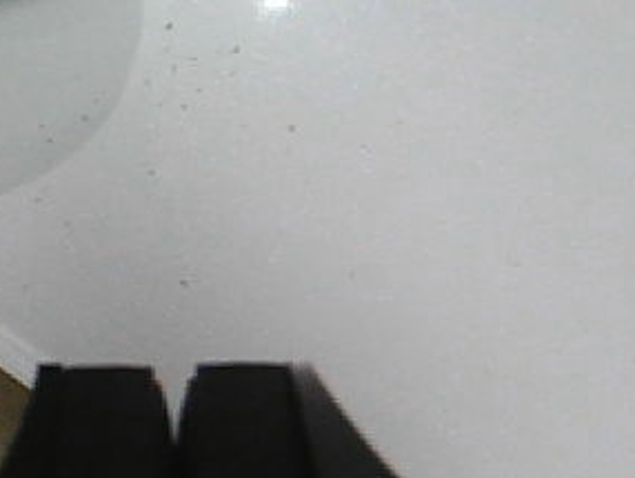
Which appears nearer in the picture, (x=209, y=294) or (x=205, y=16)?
(x=209, y=294)

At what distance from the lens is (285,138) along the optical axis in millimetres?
346

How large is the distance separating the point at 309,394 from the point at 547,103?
26.9 centimetres

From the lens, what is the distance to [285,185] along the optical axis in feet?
1.119

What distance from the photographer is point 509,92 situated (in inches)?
14.23

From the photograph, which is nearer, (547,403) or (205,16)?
(547,403)

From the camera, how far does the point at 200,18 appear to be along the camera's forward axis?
1.165 feet

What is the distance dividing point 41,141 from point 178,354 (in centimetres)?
8.0

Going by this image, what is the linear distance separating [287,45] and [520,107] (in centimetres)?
7.6

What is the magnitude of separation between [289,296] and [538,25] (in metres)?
0.125

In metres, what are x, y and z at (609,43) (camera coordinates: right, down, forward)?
(0.094, -0.064, 0.372)

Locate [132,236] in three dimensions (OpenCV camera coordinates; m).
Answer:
(-0.056, 0.000, 0.329)

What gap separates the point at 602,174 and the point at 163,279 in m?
0.140

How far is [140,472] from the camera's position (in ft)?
0.308

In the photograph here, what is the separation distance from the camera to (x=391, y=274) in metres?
0.337

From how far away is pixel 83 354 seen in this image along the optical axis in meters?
0.316

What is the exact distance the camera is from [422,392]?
328 millimetres

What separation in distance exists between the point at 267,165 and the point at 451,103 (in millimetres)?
63

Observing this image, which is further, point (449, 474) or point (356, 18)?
point (356, 18)

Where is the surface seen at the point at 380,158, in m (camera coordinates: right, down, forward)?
(0.020, -0.025, 0.348)

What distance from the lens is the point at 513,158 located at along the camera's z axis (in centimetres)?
35.4

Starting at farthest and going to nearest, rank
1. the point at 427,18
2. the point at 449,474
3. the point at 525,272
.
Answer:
the point at 427,18 > the point at 525,272 > the point at 449,474

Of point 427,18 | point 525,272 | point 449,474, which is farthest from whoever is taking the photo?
point 427,18
